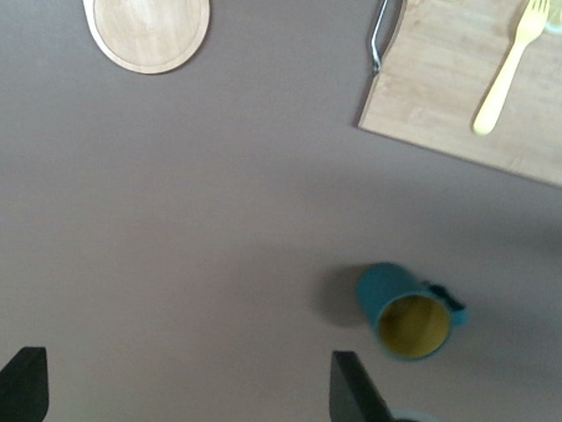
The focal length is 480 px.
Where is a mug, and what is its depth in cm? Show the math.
Location: (413, 314)
Opposite edges: (366, 271), (443, 344)
Size in pixels = √((443 − 366)² + (344 − 271)²) = 106 px
Real size ≈ 11.6 cm
Depth = focal length × real size ÷ size in pixels = 480 × 11.6 ÷ 106 = 52.5 cm
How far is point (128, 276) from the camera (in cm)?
60.8
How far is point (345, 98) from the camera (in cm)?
55.6
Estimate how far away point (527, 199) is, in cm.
57.8
